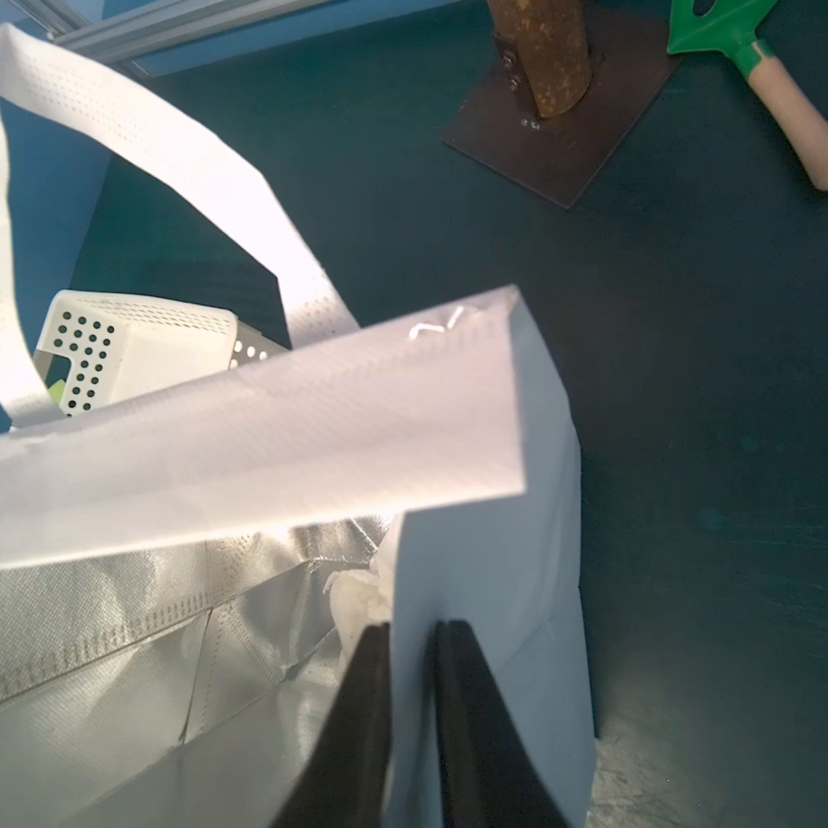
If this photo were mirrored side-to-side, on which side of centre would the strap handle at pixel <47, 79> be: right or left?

Right

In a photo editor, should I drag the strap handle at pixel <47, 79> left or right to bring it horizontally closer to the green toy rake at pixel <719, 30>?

Right

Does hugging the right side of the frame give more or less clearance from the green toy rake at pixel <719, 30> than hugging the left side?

Less

